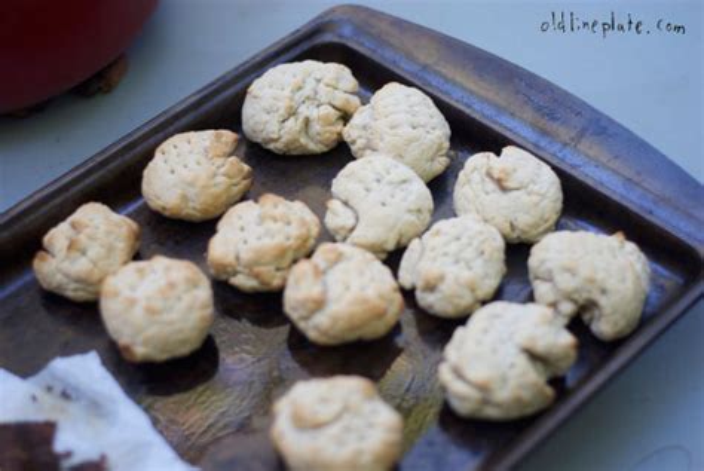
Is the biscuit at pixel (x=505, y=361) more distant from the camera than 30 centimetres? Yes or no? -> Yes.
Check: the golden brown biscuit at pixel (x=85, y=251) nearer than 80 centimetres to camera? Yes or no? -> Yes.
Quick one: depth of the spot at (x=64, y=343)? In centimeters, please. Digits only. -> 58.1
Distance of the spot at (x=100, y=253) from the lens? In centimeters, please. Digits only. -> 58.4
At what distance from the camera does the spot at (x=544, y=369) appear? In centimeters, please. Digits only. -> 54.3
